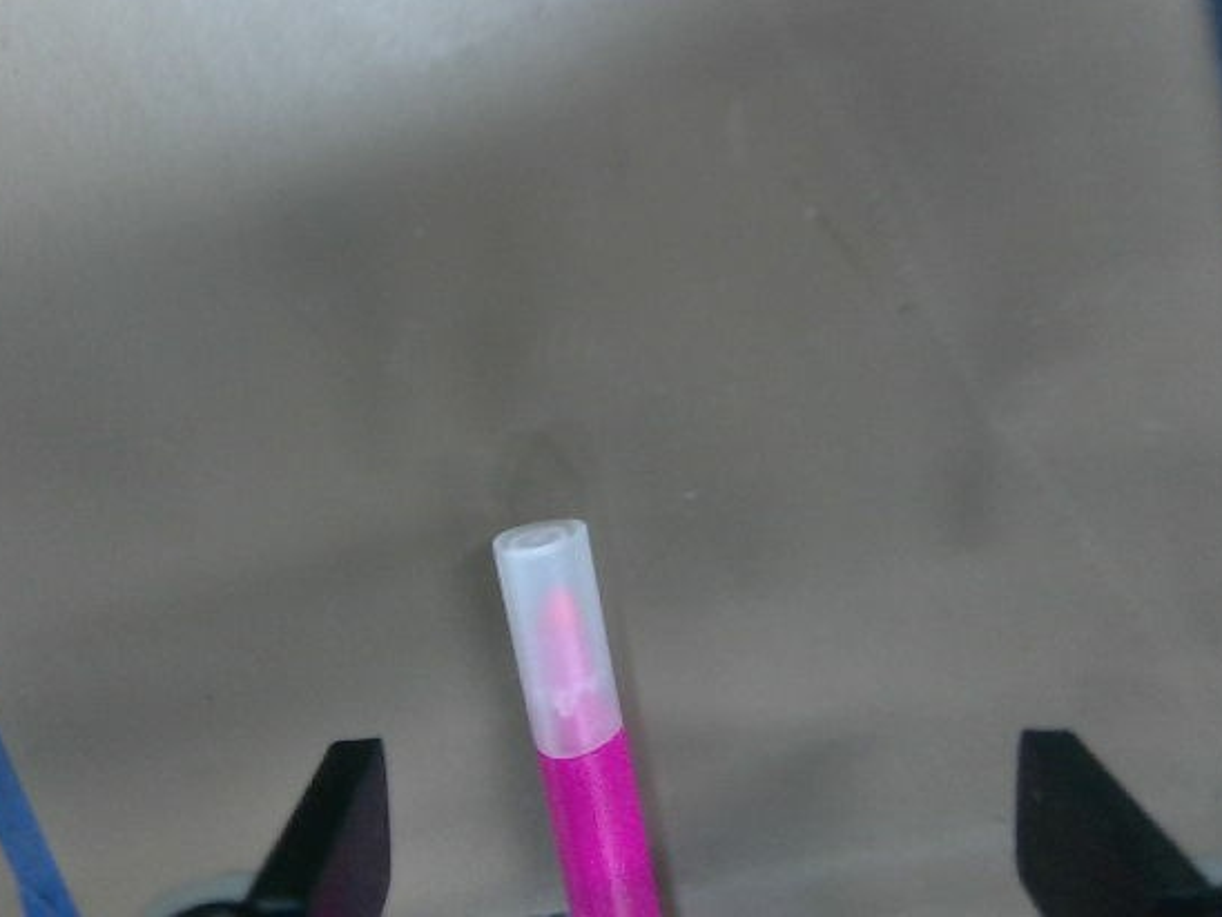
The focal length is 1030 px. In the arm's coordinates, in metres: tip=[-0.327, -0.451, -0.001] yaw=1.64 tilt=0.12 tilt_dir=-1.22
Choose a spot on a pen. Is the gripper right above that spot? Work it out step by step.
Pen: pixel (542, 558)
Where the gripper would land: (699, 707)
Gap right in the picture ≈ -0.025 m
Gap up in the picture ≈ 0.030 m
Picture right, in the arm's axes = (cos(yaw), sin(yaw)) = (cos(1.64), sin(1.64)) = (-0.069, 0.998)
Picture up, in the arm's axes = (-sin(yaw), cos(yaw)) = (-0.998, -0.069)
Move = gap right * picture right + gap up * picture up = -0.025 * (-0.069, 0.998) + 0.030 * (-0.998, -0.069) = (-0.028, -0.027) m
Target = tip + move = (-0.327, -0.451) + (-0.028, -0.027) = (-0.355, -0.478) m
Length of the move = sqrt((-0.028)^2 + (-0.027)^2) = 0.039 m
Lined up (within 0.02 m)? 0.039 >= 0.02, so no
